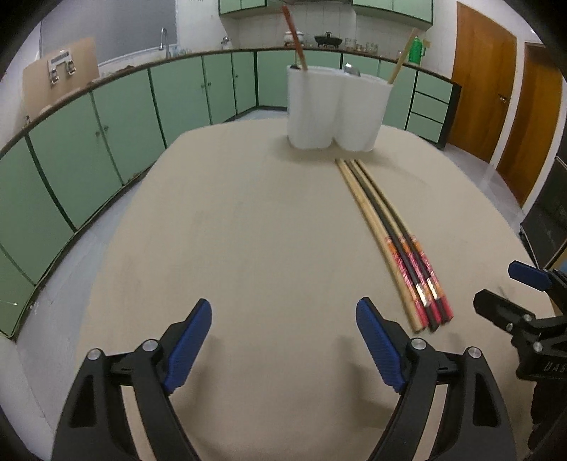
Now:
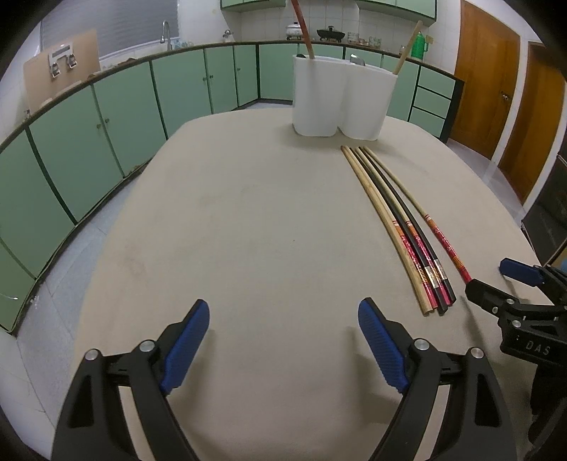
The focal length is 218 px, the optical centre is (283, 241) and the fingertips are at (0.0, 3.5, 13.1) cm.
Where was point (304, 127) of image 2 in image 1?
[298, 139]
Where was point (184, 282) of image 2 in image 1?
[182, 291]
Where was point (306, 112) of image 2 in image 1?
[300, 124]
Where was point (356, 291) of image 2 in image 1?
[349, 303]
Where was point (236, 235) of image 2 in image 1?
[231, 248]
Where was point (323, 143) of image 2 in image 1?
[318, 156]
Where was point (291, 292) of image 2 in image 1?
[286, 304]
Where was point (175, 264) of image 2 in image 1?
[173, 275]
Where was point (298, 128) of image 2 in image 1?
[293, 140]
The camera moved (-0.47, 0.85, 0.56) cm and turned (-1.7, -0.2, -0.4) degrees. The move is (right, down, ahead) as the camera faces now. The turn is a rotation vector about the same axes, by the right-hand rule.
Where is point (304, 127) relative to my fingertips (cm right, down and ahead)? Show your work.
Same point in image 1: (298, 139)
Lens distortion: too large to triangulate
Depth by eye ≈ 28.8 cm
Right of the camera ≈ 3.1 cm
Down from the camera ≈ -16.7 cm
From the fingertips = (right, down, depth) − fingertips = (3.1, -16.7, 28.8) − (0.0, 3.5, 13.1) = (3.1, -20.2, 15.7) cm
Would closing now pinch that exact spot? no
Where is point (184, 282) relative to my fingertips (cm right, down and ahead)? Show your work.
Same point in image 1: (182, 291)
Lens distortion: small
With the camera's turn undone = (182, 291) rotated by (1.7, 0.2, 0.4) degrees = (183, 283)
Shift in x = 183 − 184 = -1 px, too small to triangulate
Depth by eye ≈ 14.6 cm
Right of the camera ≈ -7.3 cm
Down from the camera ≈ 3.0 cm
From the fingertips = (right, down, depth) − fingertips = (-7.3, 3.0, 14.6) − (0.0, 3.5, 13.1) = (-7.3, -0.5, 1.5) cm
Would closing now pinch that exact spot? no
